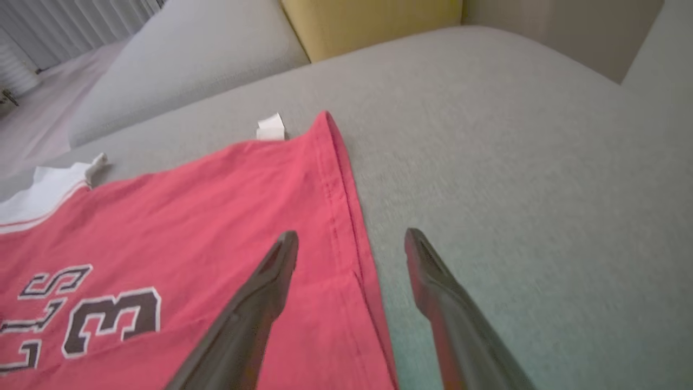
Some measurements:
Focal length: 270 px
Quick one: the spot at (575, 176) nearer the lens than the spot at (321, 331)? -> No.
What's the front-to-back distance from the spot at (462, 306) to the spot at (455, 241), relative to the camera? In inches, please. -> 4.0 inches.
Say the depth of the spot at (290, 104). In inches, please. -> 12.2 inches.
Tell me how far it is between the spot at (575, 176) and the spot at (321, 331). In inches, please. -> 8.0 inches.
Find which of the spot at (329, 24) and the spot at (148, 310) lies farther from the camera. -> The spot at (329, 24).
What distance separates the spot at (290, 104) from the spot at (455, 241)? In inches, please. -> 9.5 inches.
